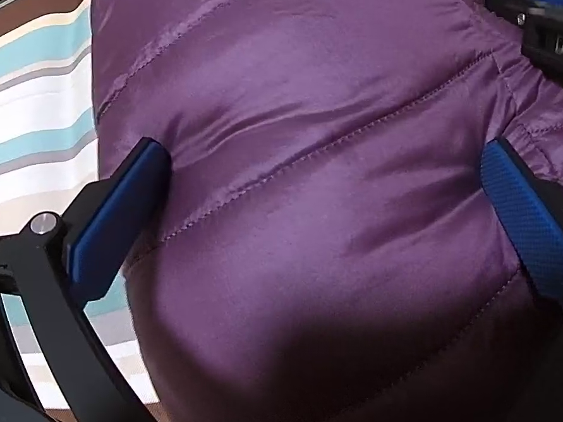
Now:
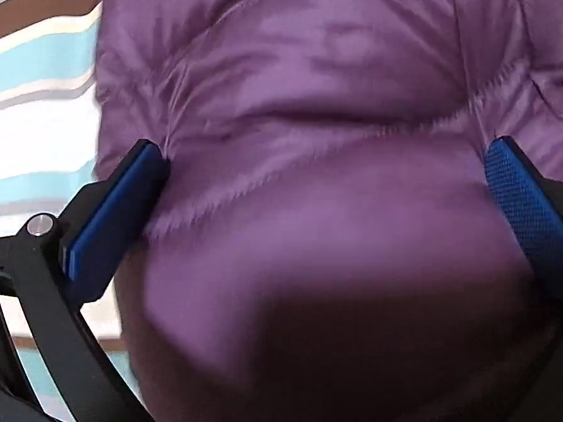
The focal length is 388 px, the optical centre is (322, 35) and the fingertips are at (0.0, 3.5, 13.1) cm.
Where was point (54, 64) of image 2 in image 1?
[49, 49]
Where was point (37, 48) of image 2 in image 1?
[33, 39]
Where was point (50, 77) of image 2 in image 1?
[46, 59]
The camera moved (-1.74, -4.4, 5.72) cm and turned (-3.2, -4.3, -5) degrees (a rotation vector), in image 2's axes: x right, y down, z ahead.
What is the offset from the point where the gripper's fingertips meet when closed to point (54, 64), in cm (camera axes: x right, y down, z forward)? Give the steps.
Same point in image 1: (49, 49)
Lens distortion: too large to triangulate
Estimated depth: about 20.8 cm
Right of the camera: about -17.4 cm
Down from the camera: about 1.9 cm
From the fingertips = (right, down, depth) - fingertips = (-17.4, 1.9, 20.8) - (0.0, 3.5, 13.1) = (-17.4, -1.6, 7.7) cm
Would the fingertips close on that exact spot? no
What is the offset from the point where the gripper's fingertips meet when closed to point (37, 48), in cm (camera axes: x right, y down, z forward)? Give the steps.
Same point in image 1: (33, 39)
Lens distortion: too large to triangulate
Estimated depth: about 21.6 cm
Right of the camera: about -19.8 cm
Down from the camera: about 0.9 cm
From the fingertips = (right, down, depth) - fingertips = (-19.8, 0.9, 21.6) - (0.0, 3.5, 13.1) = (-19.8, -2.6, 8.5) cm
Would the fingertips close on that exact spot? no
